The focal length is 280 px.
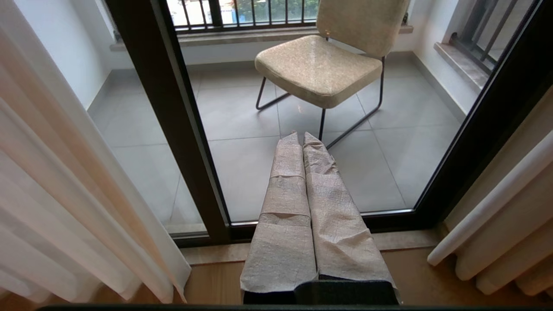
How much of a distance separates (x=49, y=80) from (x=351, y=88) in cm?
105.8

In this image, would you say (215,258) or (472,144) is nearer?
(472,144)

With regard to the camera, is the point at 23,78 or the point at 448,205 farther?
the point at 448,205

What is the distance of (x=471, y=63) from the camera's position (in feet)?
4.52

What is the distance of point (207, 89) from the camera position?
1.82 meters

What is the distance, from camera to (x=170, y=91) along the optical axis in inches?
25.26

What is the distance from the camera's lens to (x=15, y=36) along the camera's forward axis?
419 millimetres

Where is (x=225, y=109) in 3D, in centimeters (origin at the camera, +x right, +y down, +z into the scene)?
(-31.3, -33.9, 167.9)

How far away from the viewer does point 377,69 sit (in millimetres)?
1298

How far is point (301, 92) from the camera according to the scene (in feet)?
4.17

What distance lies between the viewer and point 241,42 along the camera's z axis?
1.68m

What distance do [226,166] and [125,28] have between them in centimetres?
89.8

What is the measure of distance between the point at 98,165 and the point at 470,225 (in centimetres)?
102.7

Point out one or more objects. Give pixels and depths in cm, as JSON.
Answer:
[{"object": "stone sill", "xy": [411, 240], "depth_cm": 115.2}]

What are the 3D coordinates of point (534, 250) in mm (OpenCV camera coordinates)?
(747, 241, 833)

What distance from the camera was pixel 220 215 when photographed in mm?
1012

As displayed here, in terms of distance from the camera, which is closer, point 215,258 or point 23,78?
point 23,78

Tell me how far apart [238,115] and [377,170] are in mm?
823
